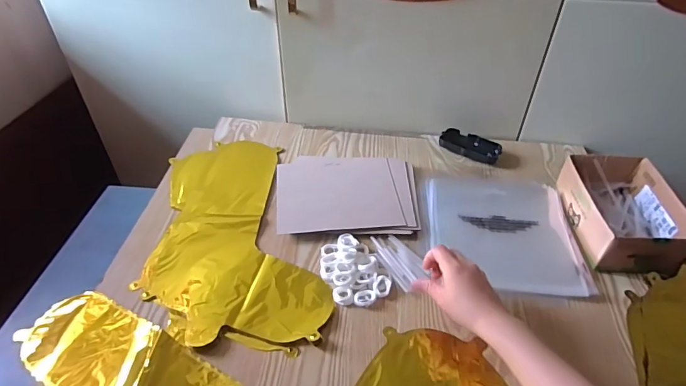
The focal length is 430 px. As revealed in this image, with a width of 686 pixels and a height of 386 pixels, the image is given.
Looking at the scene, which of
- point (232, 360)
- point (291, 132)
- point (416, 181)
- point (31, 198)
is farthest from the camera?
point (31, 198)

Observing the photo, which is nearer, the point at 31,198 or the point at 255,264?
the point at 255,264

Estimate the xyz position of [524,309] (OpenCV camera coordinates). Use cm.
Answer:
(23.9, 15.3, 56.8)

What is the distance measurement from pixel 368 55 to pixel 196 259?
453 millimetres

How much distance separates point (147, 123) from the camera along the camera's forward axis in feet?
3.304

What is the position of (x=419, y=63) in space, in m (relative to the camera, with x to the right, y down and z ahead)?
(0.135, -0.228, 0.766)

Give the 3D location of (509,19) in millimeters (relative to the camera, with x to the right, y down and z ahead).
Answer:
(269, -280, 701)

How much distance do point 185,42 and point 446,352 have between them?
78.7 cm

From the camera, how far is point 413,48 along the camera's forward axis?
2.455 feet

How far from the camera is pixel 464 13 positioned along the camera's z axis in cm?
69.5

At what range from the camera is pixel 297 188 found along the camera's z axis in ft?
2.351

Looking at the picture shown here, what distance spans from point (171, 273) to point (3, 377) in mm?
220

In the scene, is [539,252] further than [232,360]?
Yes

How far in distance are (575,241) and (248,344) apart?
1.626ft

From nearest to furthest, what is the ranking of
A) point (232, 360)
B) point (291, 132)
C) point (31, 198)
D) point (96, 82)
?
1. point (232, 360)
2. point (291, 132)
3. point (96, 82)
4. point (31, 198)

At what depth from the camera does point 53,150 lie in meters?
1.098

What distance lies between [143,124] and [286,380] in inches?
29.63

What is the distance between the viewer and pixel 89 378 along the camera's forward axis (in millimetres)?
488

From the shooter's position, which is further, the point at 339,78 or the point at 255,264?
the point at 339,78

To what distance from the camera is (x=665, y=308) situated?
565 mm

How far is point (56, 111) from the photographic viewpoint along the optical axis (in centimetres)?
107.9

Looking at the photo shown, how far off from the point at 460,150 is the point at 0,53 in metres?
0.980

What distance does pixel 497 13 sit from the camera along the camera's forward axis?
693mm
